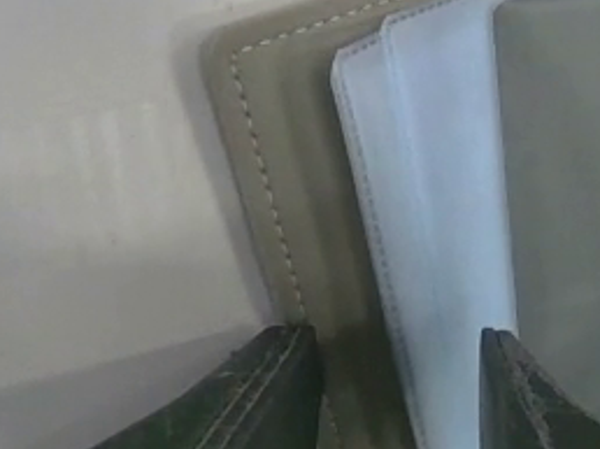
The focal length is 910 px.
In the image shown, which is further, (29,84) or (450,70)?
(450,70)

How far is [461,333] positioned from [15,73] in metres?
0.085

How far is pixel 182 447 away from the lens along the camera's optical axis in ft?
0.303

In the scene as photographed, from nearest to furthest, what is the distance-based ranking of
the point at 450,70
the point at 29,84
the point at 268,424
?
the point at 268,424, the point at 29,84, the point at 450,70

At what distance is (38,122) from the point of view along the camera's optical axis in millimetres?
129

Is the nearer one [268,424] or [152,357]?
[268,424]

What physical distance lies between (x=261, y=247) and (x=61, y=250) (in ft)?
0.100

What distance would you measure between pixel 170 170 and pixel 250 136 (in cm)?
1.3

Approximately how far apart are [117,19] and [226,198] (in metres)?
0.031

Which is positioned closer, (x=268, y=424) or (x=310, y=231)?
(x=268, y=424)

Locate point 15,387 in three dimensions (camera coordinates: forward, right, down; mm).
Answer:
(136, -40, 23)

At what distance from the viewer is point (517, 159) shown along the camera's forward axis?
0.510ft

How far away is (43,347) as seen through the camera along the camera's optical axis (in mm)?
137

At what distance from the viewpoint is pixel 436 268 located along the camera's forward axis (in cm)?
15.6

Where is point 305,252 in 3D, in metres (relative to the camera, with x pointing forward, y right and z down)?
(0.150, 0.001, 0.005)

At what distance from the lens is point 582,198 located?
0.520ft

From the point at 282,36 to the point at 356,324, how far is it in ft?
0.166

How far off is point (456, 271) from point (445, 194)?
1.4 cm

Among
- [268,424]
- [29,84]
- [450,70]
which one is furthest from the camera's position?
[450,70]

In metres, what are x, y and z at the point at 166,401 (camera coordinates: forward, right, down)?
(0.147, -0.021, 0.028)

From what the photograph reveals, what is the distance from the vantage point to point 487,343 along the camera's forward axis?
127 mm

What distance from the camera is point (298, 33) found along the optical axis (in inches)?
5.56

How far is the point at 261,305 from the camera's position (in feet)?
0.492
